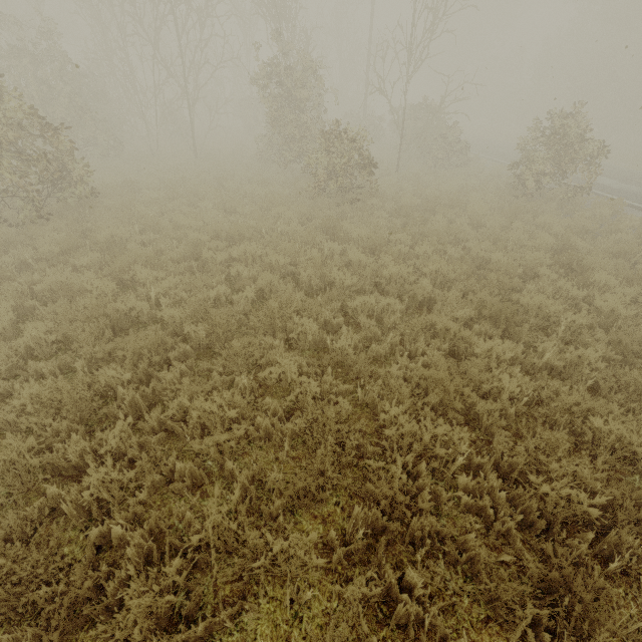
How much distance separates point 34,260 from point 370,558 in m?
9.15

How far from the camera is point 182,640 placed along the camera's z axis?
2.31 m

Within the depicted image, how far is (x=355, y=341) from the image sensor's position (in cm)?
531

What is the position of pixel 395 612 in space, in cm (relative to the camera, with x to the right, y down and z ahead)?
(59, 228, 252)

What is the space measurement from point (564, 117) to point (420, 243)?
8967mm

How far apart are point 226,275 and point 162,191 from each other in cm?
730

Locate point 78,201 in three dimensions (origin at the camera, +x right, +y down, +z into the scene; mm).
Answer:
(-7741, -3831, 10258)

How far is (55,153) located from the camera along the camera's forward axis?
9.18m

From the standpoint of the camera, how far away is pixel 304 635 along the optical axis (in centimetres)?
258

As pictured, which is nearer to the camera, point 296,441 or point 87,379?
point 296,441

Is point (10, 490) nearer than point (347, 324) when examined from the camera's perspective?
Yes

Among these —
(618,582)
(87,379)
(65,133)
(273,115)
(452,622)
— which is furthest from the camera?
(65,133)

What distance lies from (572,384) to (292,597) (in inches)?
178

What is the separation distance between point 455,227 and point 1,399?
406 inches

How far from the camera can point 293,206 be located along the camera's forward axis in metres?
10.8

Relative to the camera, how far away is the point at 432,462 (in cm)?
349

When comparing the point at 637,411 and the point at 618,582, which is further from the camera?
the point at 637,411

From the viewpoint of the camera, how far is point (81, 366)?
4.69 metres

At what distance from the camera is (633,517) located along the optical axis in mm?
3021

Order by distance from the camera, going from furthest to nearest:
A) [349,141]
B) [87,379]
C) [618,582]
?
[349,141], [87,379], [618,582]

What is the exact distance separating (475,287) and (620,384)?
2.69 meters

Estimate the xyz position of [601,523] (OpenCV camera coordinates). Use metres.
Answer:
(2.75, 1.98, 3.15)
